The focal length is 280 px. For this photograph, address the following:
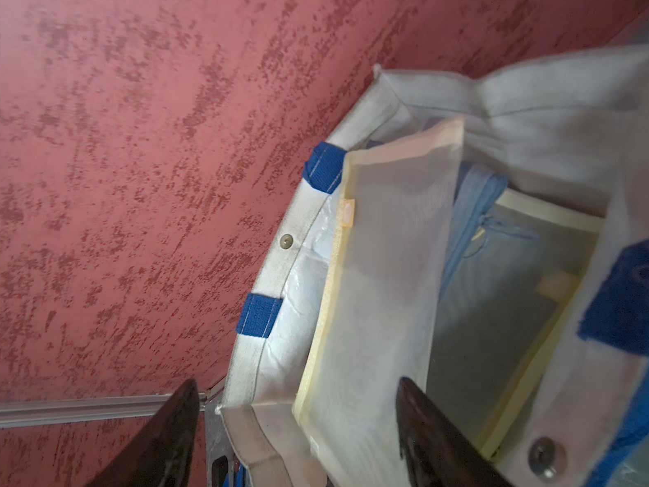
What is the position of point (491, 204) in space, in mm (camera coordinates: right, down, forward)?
(80, -18, 146)

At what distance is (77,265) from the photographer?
30.1 centimetres

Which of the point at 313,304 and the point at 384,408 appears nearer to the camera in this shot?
the point at 384,408

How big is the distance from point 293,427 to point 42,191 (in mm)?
310

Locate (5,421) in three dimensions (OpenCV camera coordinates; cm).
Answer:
(-64.4, 33.6, 48.5)

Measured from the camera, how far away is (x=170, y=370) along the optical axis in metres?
0.605

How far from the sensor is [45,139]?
19.9cm

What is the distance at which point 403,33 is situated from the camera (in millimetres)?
247

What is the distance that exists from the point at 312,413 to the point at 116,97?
11.12 inches

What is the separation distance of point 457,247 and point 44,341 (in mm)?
576

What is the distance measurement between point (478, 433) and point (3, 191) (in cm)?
46.2

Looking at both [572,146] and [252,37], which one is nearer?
[572,146]

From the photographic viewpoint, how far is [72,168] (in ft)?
0.730

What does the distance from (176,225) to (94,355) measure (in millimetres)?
361

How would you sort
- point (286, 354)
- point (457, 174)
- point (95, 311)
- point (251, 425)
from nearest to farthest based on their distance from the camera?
1. point (457, 174)
2. point (251, 425)
3. point (286, 354)
4. point (95, 311)

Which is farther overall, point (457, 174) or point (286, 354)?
point (286, 354)

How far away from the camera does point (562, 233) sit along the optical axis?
0.215 meters

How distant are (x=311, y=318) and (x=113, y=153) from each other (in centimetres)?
23.4

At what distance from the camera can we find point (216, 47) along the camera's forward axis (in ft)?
0.663

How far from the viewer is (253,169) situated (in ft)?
0.958

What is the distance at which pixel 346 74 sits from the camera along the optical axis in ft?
0.835

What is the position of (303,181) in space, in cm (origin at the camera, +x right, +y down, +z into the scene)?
(-1.9, -5.0, 23.8)

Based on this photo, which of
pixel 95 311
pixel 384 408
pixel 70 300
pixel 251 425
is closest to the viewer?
pixel 384 408
